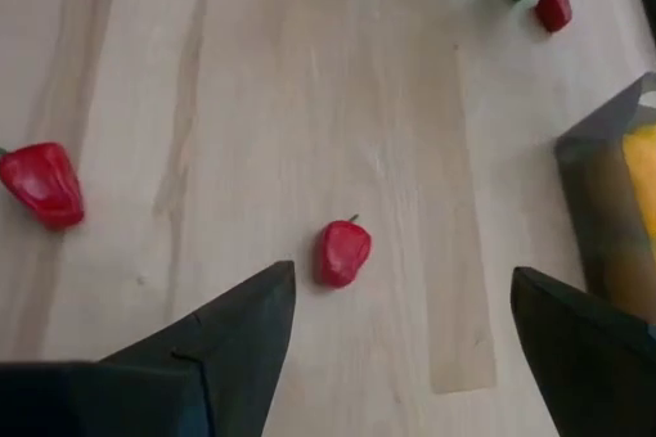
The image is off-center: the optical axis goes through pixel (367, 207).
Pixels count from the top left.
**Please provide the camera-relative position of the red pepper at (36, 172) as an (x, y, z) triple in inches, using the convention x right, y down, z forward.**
(-5.4, -0.6, 6.7)

